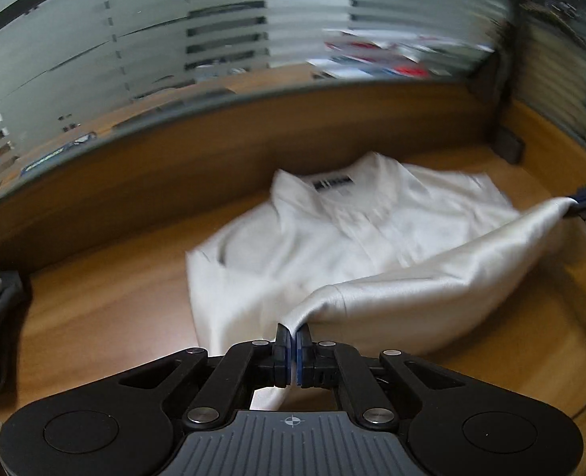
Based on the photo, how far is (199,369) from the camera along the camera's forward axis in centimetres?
8.1

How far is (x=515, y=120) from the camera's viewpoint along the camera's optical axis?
0.426 meters

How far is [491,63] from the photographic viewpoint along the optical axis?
361mm

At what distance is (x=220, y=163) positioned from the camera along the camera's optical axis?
13.27 inches

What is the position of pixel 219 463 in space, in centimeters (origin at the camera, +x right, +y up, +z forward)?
(-1.3, -3.9, 4.0)

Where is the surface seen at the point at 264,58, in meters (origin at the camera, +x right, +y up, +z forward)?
(-0.033, 0.207, 0.300)

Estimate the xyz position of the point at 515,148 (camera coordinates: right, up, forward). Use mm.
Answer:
(421, 177, 435)

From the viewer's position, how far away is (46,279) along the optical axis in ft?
1.001

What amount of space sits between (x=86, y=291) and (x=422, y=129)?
0.522 m

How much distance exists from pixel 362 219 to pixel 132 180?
10.73 inches

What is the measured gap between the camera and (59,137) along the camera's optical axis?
24.7 cm

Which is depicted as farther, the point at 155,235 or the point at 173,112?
the point at 155,235

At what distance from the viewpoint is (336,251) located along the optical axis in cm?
31.6

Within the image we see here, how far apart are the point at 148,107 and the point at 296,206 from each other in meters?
0.206

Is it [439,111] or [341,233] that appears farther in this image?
[439,111]

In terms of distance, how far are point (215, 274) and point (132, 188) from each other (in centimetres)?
15.1

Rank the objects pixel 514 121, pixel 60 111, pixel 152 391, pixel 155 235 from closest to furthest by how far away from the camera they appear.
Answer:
pixel 152 391 → pixel 60 111 → pixel 155 235 → pixel 514 121

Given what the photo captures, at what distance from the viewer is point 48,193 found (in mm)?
262

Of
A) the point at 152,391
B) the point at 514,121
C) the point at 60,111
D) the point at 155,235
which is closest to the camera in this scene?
the point at 152,391

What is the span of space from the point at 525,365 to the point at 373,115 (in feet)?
1.181

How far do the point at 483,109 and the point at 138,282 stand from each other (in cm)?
61.2

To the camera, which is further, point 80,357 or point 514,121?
point 514,121

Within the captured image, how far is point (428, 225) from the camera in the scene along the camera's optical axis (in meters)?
0.338
